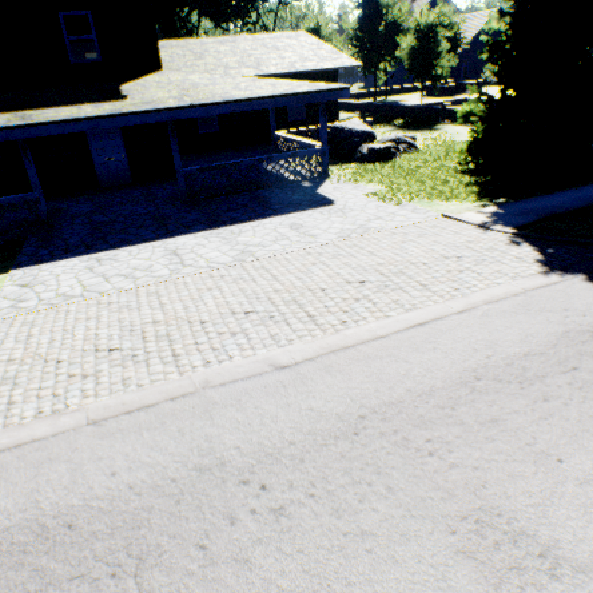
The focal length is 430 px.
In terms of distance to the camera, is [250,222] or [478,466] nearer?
[478,466]

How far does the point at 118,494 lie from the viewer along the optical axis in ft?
14.0

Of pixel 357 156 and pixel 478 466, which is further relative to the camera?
pixel 357 156

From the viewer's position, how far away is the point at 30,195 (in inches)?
446

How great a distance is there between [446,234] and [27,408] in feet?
27.1

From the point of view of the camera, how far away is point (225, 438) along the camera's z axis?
15.8 ft

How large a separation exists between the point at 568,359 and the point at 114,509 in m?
5.44

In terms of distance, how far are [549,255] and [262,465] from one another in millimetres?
6705

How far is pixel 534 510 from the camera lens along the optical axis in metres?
3.96

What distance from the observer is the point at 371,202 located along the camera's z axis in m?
12.0

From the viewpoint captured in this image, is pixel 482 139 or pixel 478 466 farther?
pixel 482 139

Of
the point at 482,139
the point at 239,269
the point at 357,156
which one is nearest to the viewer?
the point at 239,269

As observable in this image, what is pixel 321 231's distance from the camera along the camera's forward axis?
1021 cm

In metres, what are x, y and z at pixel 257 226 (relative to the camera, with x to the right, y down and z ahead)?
(-1.04, -1.86, 10.88)

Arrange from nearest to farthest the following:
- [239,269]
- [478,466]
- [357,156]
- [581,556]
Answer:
[581,556] → [478,466] → [239,269] → [357,156]

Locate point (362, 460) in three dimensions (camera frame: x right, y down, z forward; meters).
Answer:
(0.65, 1.60, 4.49)

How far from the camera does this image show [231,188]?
1447cm

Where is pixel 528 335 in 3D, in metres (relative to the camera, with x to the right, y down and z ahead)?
(3.15, 0.50, 6.08)

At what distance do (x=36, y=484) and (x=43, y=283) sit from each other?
5476mm

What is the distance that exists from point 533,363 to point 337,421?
2633 mm

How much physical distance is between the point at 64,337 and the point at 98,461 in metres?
2.84

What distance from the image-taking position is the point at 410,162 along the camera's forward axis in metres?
16.0

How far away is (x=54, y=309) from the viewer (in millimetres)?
7681
